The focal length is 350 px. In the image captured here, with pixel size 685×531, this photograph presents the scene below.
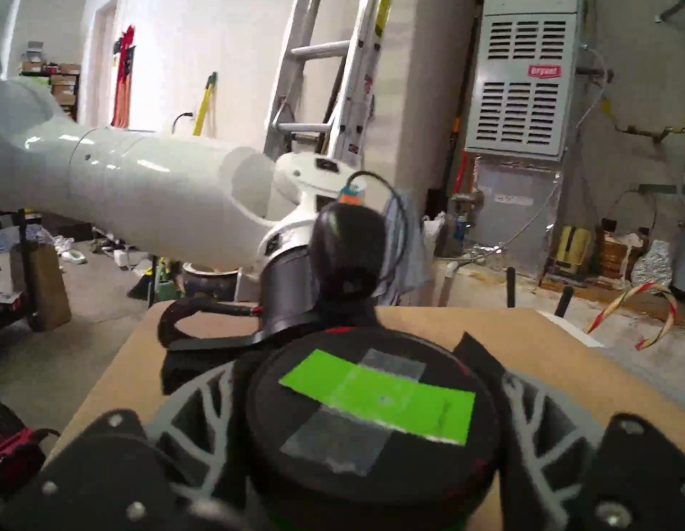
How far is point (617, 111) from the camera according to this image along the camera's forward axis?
4.805ft

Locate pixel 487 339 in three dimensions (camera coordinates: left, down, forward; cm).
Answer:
(-15.3, 7.9, 35.7)

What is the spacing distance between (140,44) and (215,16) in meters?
1.110

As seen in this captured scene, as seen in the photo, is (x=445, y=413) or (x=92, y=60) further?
(x=92, y=60)

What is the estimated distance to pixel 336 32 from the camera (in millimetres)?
1542

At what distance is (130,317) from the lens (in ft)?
6.812

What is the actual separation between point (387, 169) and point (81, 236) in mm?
3272

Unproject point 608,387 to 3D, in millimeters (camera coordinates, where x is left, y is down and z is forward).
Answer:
(-238, 110, 272)

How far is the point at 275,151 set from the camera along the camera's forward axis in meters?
1.469

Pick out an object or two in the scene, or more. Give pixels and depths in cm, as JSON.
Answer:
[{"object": "black lid", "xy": [367, 422], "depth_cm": 8.1}]

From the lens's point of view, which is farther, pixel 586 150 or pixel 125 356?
pixel 586 150

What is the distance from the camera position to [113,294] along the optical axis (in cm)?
234.3

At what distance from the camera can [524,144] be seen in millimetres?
1178

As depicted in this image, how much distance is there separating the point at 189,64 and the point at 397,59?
163.5 centimetres

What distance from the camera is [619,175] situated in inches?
58.67

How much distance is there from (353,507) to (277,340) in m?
0.110

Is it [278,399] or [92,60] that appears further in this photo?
[92,60]

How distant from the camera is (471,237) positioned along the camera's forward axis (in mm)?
1521
